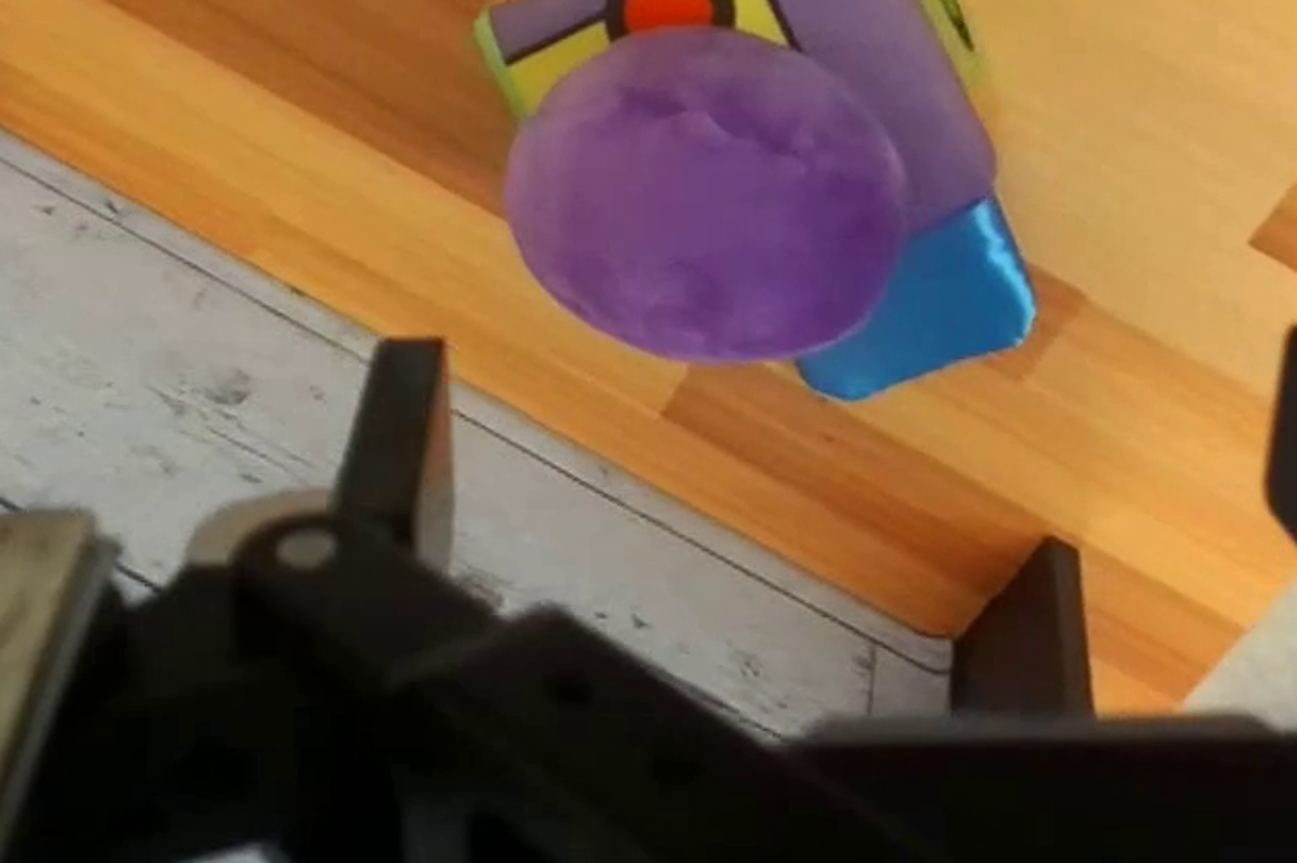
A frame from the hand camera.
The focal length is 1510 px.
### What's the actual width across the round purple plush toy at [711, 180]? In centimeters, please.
Maybe 6.6 cm.

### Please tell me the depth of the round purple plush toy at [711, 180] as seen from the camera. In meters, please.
Approximately 0.240 m.

